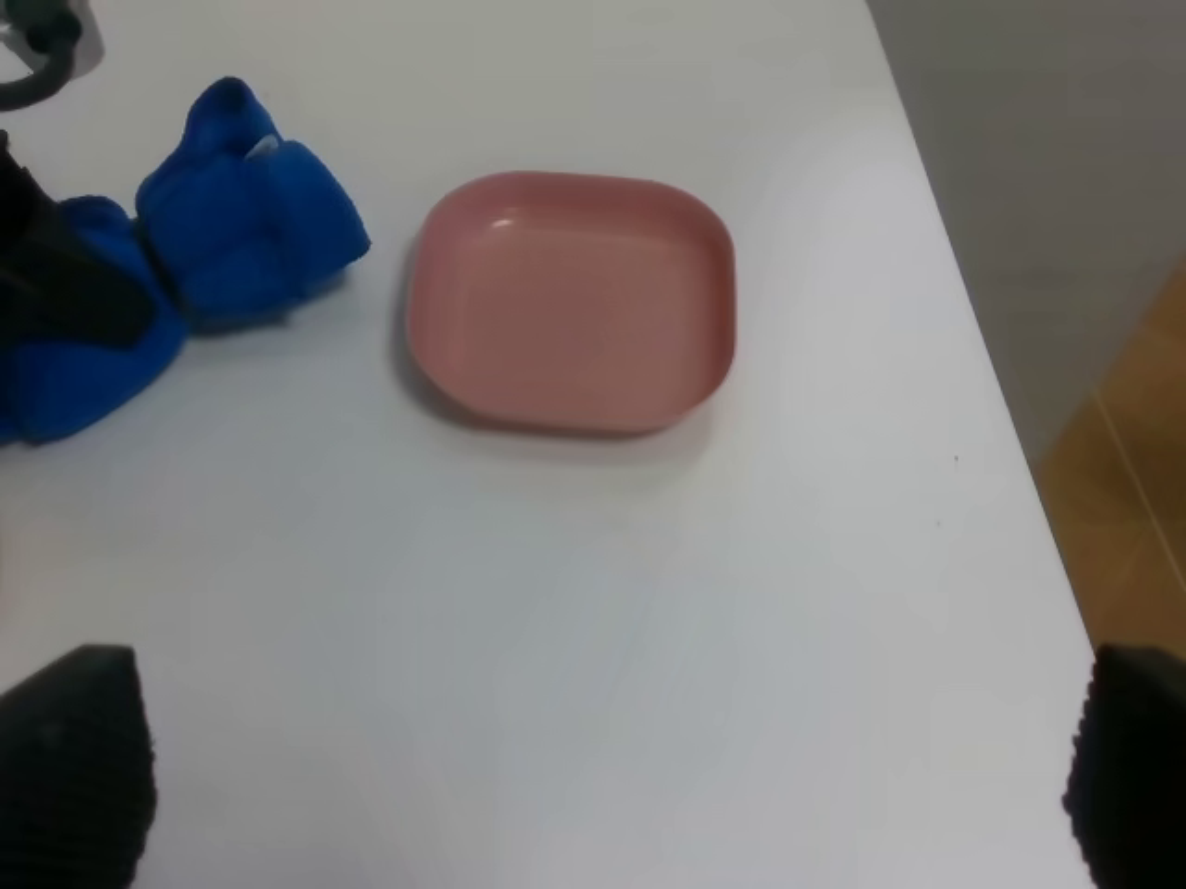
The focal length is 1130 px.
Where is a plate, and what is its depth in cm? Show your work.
Position in the image: (569, 300)
Endpoints: (407, 294), (734, 313)
Apparent span = sqrt((734 - 407)**2 + (313 - 294)**2) = 328 px
True span ~ 14.6 cm
Distance = focal length * true span / apparent span = 1130 * 14.6 / 328 = 50.3 cm
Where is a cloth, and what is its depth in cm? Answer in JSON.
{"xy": [230, 234], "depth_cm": 45.0}
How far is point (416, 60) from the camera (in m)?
0.62
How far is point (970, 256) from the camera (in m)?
1.07
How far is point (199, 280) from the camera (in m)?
0.46
